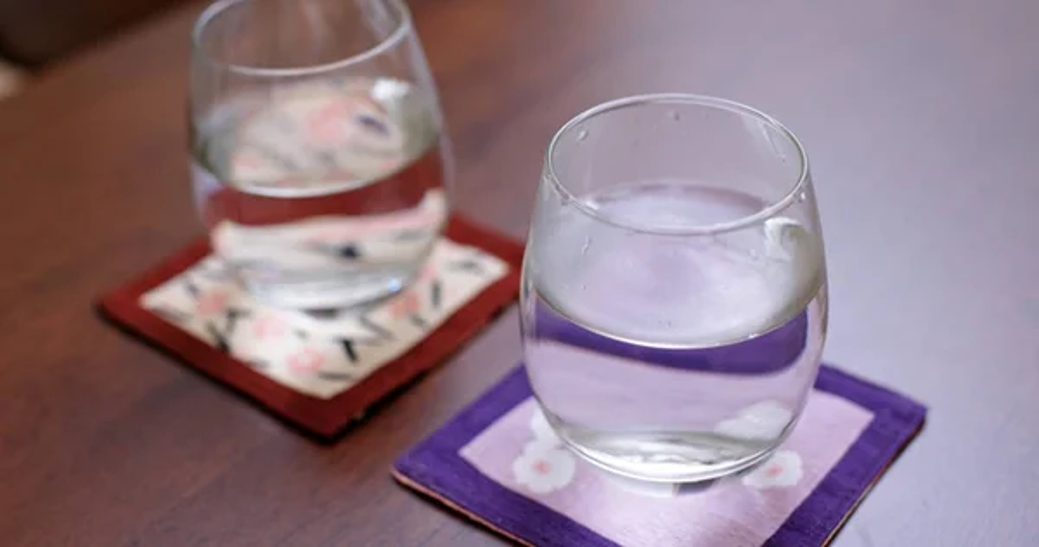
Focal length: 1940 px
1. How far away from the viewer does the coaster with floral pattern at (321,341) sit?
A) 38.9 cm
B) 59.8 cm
B
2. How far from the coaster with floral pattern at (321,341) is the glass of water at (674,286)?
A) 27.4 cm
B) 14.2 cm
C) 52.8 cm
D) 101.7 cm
B
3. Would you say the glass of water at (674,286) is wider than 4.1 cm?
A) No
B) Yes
B
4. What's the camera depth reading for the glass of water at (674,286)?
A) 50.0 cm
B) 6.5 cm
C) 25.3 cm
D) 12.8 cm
A
